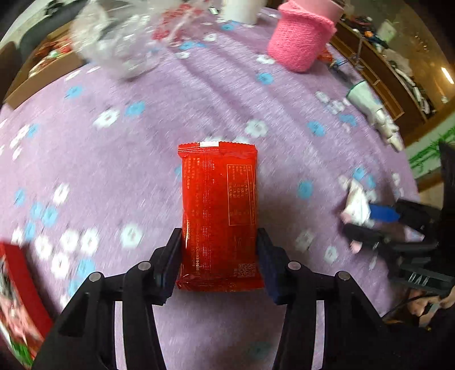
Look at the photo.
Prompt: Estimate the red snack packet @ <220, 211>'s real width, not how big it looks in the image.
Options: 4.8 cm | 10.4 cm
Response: 4.8 cm

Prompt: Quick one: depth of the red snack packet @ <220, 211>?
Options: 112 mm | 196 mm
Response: 112 mm

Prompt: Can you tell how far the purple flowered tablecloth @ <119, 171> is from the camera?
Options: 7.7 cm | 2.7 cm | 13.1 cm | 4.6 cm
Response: 13.1 cm

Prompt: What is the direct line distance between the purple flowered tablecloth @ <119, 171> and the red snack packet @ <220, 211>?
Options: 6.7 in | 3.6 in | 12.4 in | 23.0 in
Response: 3.6 in

